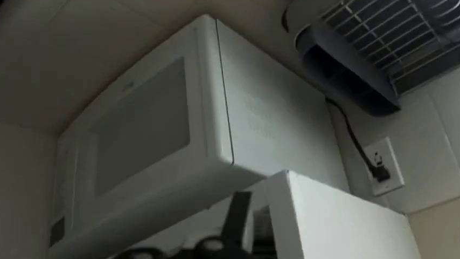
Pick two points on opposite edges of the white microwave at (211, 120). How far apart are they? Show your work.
Physical span ≈ 61.0 cm
Edge pixels: (57, 164), (317, 91)
Span in pixels = sqrt((317 - 57)^2 + (164 - 91)^2) = 270 px
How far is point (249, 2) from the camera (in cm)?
69.2
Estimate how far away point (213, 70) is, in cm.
62.3
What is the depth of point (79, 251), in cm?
78.1
